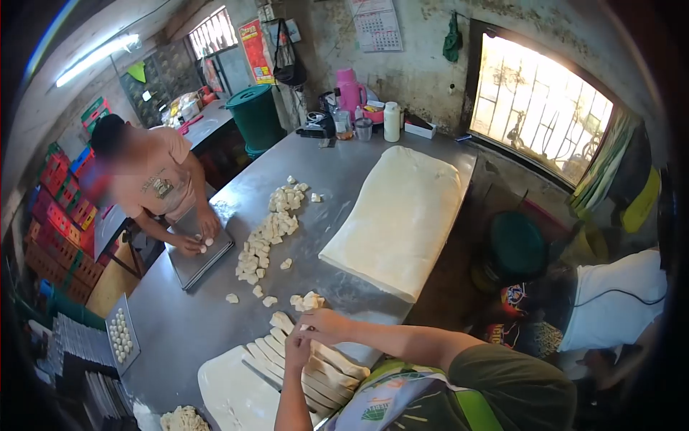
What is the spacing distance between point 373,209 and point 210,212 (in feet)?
2.43

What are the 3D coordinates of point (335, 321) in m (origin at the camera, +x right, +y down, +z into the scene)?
(-0.006, 0.222, 0.444)

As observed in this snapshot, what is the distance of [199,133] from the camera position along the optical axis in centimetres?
192.4

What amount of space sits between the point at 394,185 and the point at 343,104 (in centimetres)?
64.8

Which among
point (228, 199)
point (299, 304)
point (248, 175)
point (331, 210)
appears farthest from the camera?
point (248, 175)

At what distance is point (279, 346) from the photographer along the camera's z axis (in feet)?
2.03

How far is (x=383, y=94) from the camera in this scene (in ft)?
4.26

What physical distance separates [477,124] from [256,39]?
1.95 meters

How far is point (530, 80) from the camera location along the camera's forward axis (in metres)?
0.67

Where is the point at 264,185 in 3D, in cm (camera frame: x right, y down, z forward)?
(-39.5, -18.0, 114.0)

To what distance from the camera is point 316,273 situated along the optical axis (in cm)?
80.1

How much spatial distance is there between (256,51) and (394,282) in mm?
2217

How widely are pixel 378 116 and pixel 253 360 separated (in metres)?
1.39

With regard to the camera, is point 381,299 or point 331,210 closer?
point 381,299

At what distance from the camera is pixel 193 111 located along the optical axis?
7.500 feet

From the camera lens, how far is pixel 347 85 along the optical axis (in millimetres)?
1146

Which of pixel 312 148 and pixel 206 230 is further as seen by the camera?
pixel 312 148

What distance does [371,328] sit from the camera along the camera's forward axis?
42.7 centimetres

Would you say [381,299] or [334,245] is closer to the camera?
[381,299]

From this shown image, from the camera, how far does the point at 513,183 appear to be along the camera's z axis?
1118mm

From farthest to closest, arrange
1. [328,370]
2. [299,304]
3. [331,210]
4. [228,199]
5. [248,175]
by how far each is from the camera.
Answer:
[248,175]
[228,199]
[331,210]
[299,304]
[328,370]

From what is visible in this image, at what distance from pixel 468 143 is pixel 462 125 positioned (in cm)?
12.3

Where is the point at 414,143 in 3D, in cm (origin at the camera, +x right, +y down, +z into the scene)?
(46.7, -46.2, 124.4)
